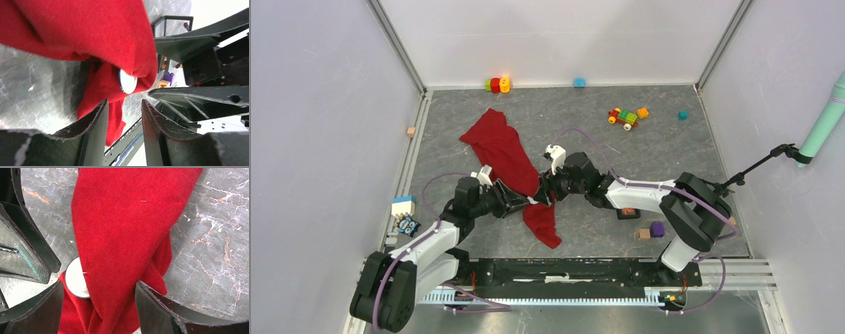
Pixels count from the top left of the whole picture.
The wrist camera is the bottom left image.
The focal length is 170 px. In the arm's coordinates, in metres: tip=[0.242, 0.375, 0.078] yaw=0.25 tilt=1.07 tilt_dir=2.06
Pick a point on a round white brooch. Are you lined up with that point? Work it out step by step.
Round white brooch: pixel (77, 284)
Where the gripper would land, going straight down: (102, 284)
Gap right in the picture: about -0.028 m
Gap up in the picture: about 0.000 m
Picture right, in the arm's axes = (cos(yaw), sin(yaw)) = (cos(0.25), sin(0.25)) = (0.969, 0.247)
Picture up, in the arm's axes = (-sin(yaw), cos(yaw)) = (-0.247, 0.969)
Move = gap right * picture right + gap up * picture up = -0.028 * (0.969, 0.247) + 0.000 * (-0.247, 0.969) = (-0.027, -0.007) m
Target = tip + move = (0.242, 0.375) + (-0.027, -0.007) = (0.215, 0.368) m
Length of the move = sqrt((-0.027)^2 + (-0.007)^2) = 0.028 m
Lined up (within 0.02 m)? 0.028 >= 0.02, so no
